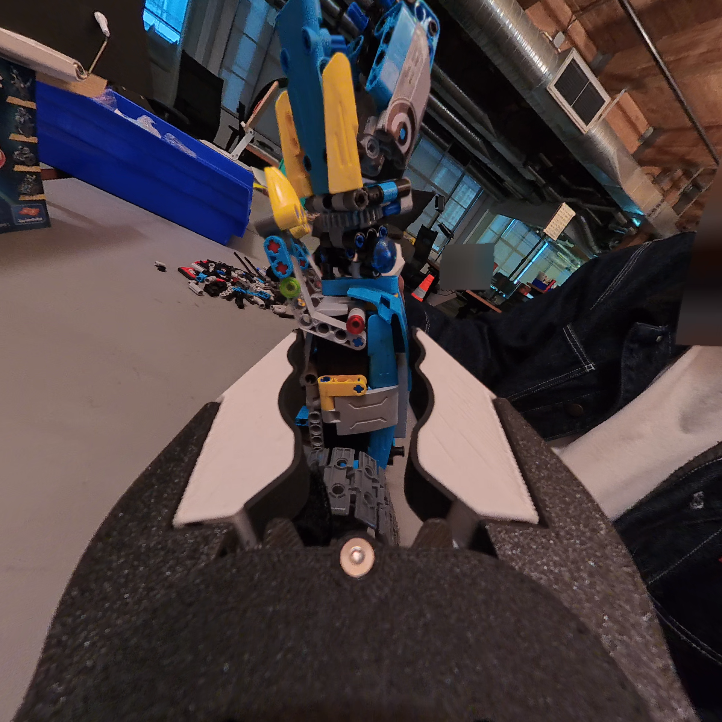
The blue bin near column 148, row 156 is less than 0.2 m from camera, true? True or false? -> false
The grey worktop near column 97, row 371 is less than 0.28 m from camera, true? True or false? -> true
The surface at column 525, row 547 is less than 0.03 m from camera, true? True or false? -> false
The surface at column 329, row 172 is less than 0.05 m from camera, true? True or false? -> false
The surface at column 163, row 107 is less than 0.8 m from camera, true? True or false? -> false
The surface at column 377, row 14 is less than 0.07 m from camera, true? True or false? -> false
